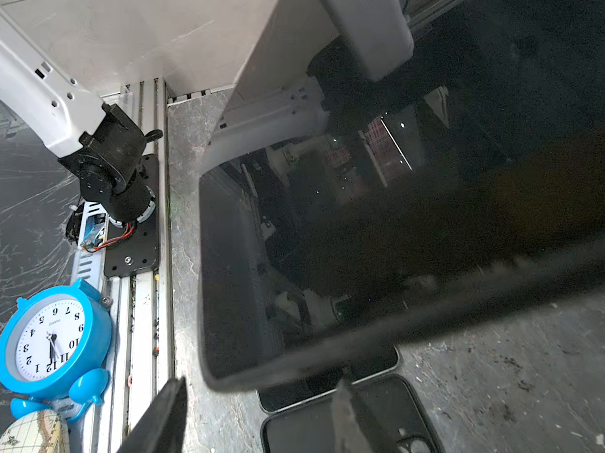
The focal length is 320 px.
Question: camera to the empty black case near column 311, row 449 distance pls
In inches, please.
Answer: 12.2

Question: farther from camera: pixel column 157, row 344 or pixel column 192, row 234?
Answer: pixel column 192, row 234

Question: Which one's further back, pixel column 160, row 5 or pixel column 58, row 341?
Answer: pixel column 160, row 5

Question: Estimate depth: pixel column 539, row 370. In inches, please.
Answer: 13.9

Question: What's the range from the camera to pixel column 413, row 410? In inches, please.
Answer: 12.9

